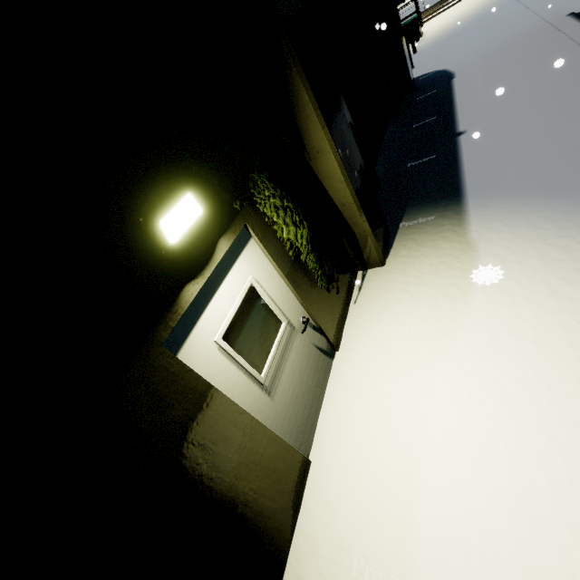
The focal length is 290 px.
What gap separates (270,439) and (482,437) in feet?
6.66

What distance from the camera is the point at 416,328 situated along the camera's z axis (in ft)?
12.9

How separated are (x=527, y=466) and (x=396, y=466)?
110 centimetres

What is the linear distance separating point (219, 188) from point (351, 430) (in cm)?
304

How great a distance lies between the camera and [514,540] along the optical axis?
7.29 feet

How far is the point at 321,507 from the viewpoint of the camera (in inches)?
119

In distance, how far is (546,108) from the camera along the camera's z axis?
5988mm

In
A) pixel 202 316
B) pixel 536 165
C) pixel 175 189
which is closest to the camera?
pixel 175 189

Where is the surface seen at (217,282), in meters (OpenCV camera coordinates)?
(-0.66, -0.07, 2.65)

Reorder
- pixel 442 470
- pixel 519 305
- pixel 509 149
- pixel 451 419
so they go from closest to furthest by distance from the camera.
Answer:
pixel 442 470 < pixel 451 419 < pixel 519 305 < pixel 509 149

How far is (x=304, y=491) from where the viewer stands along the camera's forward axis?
3215mm

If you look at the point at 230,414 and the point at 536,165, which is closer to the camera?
the point at 230,414

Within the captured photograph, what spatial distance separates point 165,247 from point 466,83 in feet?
37.2

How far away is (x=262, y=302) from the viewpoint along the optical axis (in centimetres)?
316

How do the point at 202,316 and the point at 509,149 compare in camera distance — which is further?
the point at 509,149

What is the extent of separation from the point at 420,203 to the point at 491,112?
3534mm

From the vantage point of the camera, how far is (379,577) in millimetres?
2451

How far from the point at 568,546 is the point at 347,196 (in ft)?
13.5

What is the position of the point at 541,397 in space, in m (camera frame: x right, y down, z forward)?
(2.38, 1.02, 2.74)

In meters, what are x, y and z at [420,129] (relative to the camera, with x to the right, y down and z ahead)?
(3.81, -4.68, 8.45)

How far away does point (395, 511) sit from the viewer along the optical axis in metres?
2.70

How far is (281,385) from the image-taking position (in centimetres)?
321
